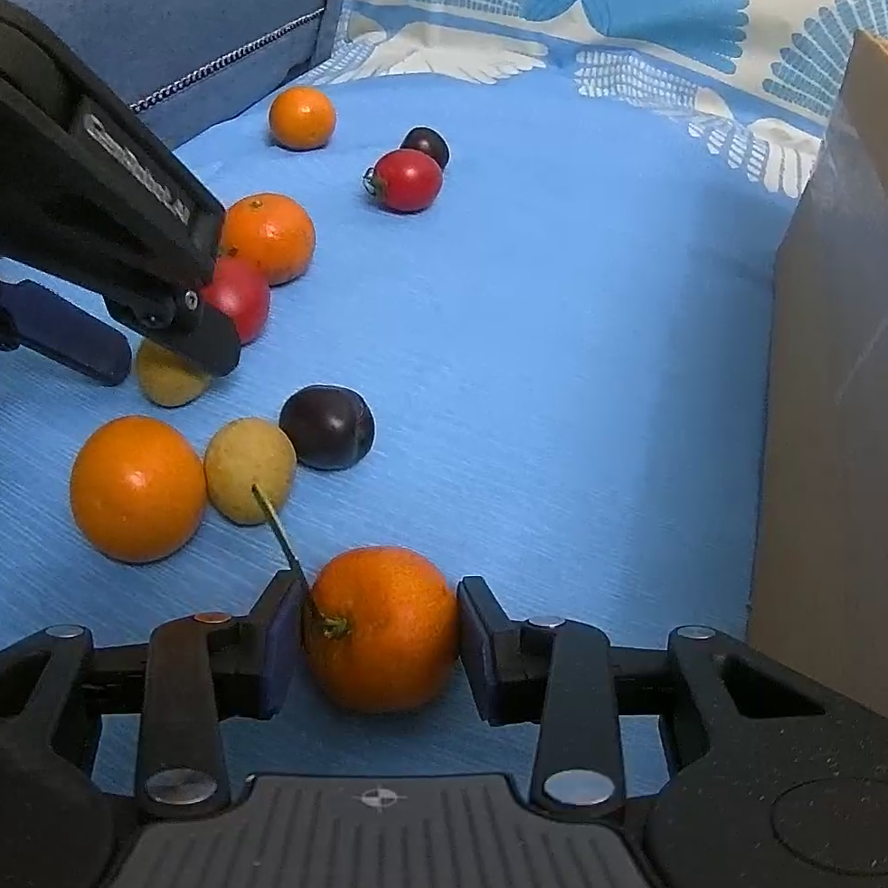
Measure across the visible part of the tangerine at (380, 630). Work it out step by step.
True size: about 3.4 cm
Edges: (380, 546), (380, 713)
Size in pixels = 713 - 546 = 167 px
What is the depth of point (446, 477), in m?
0.207
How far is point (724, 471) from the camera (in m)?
0.212
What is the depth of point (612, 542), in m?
0.193
